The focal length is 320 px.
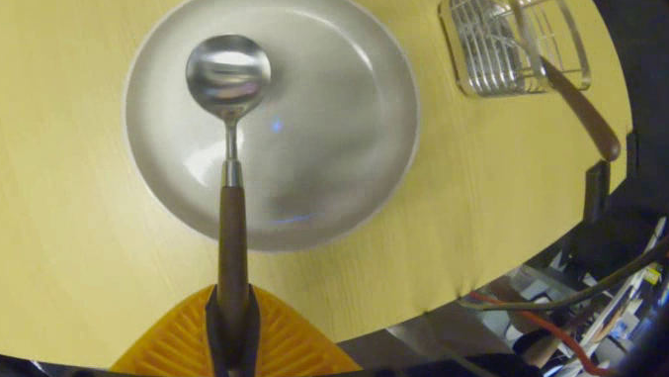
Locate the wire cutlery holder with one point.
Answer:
(502, 39)

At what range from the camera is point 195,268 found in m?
0.234

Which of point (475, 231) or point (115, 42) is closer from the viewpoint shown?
point (115, 42)

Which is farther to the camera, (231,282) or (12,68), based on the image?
(12,68)

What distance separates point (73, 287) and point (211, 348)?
0.781 ft

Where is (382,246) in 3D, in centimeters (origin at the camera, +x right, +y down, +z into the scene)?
(4.2, 5.4, 26.3)

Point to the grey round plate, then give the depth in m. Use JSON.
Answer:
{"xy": [329, 98], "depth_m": 0.224}

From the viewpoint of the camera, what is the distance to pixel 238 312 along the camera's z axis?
114mm

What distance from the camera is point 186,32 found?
0.181 metres

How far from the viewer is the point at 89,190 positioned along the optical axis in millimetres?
202

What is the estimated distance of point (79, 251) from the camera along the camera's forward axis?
0.209 meters

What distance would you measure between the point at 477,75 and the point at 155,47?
9.36 inches

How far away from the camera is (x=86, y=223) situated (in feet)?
0.677

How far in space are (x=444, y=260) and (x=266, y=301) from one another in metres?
0.202

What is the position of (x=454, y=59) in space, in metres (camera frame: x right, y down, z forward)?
(0.112, -0.121, 0.248)

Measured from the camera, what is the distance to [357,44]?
0.214m

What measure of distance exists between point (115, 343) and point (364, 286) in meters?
0.252

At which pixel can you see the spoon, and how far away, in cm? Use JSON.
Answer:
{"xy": [228, 98], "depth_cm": 16.1}

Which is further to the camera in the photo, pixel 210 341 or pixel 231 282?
pixel 231 282

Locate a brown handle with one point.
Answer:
[575, 104]

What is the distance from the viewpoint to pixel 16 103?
0.546 feet
